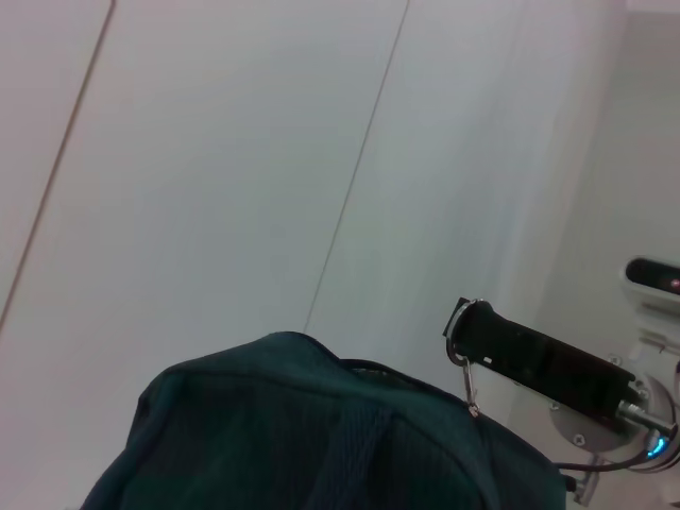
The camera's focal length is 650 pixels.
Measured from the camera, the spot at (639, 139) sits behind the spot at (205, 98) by 894 millimetres.
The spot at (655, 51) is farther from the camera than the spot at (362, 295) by 613 millimetres.
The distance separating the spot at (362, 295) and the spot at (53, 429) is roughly 431 millimetres.
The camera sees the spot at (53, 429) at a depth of 496 millimetres.
